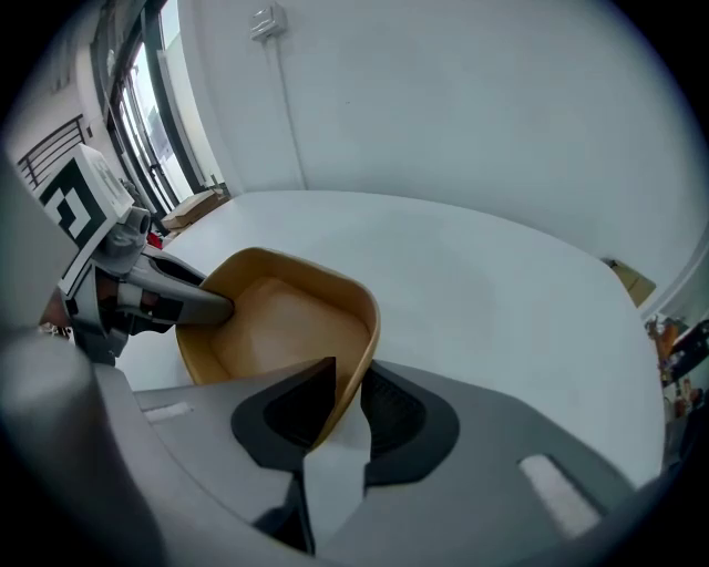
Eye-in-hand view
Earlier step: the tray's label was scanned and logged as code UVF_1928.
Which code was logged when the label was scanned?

The code logged was UVF_1928.

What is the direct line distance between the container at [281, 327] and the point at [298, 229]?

About 20.1 cm.

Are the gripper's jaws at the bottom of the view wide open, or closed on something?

They are closed on the rim of an object.

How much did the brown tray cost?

The photo can't show what the tray cost, so I can't tell.

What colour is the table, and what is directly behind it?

The table is white, and a plain white wall is behind it.

